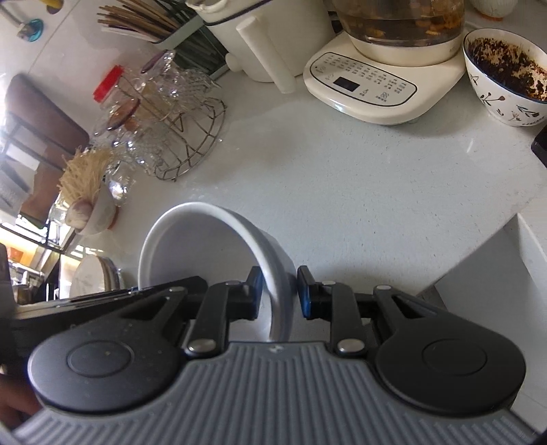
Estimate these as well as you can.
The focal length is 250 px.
camera distance difference pixel 212,60 vs pixel 250,135 - 0.085 m
distance between pixel 375,166 and pixel 212,60 - 0.378 m
depth excess of pixel 73,241 over pixel 375,166 - 0.299 m
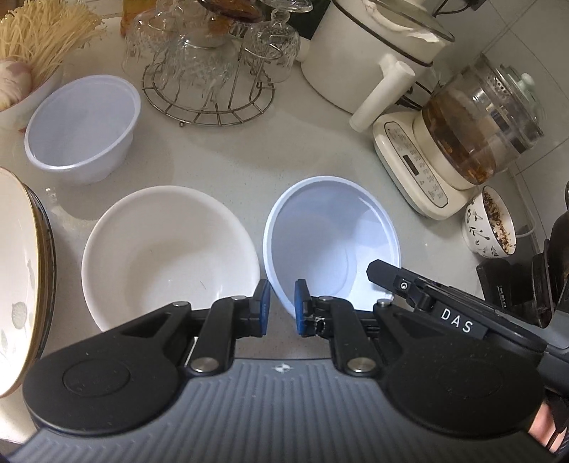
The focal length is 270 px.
camera distance difference pixel 299,86 vs pixel 334,61 - 0.046 m
distance between pixel 167,83 and pixel 189,315 - 0.278 m
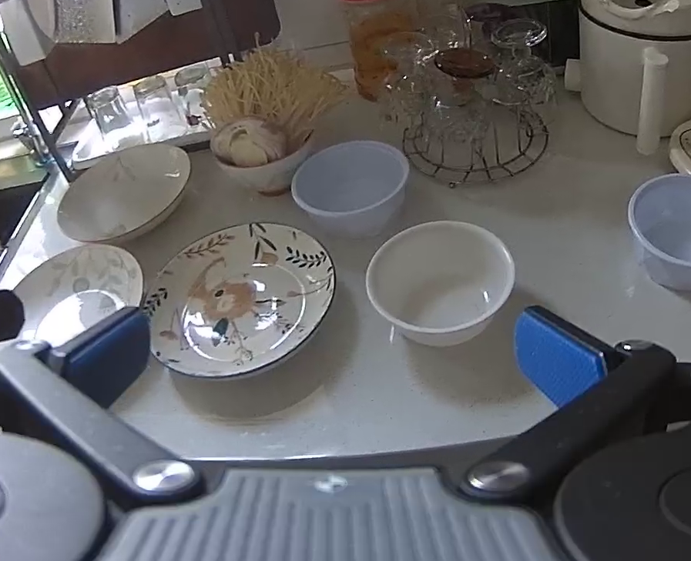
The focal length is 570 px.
distance between pixel 122,191 and pixel 0,132 - 0.428 m
